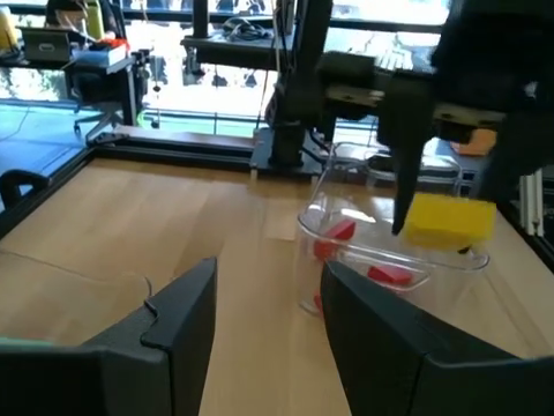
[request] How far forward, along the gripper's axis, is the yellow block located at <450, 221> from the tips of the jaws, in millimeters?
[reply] 89 millimeters.
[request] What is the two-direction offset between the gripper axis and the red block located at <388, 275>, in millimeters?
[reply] 170 millimeters to the right / 162 millimeters down.
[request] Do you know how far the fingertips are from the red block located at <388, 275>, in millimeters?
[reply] 369 millimeters.
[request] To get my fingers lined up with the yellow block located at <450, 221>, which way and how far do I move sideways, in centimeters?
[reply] 10.7 centimeters to the right.
